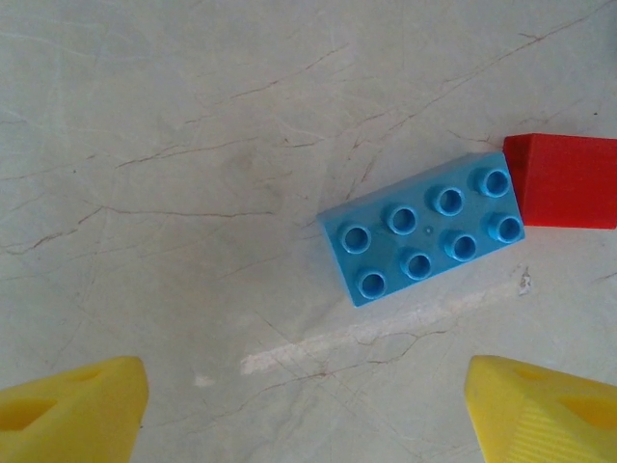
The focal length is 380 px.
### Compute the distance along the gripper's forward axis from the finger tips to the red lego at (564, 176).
Roughly 5.6 centimeters.

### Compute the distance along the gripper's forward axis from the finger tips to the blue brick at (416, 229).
Roughly 4.2 centimeters.

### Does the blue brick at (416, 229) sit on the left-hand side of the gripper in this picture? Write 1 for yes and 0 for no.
0

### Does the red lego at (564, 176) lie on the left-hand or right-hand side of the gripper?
Right, no doubt.

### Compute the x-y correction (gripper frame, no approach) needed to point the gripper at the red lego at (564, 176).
It's 8.9 centimeters to the right and 3.3 centimeters up in the gripper's frame.

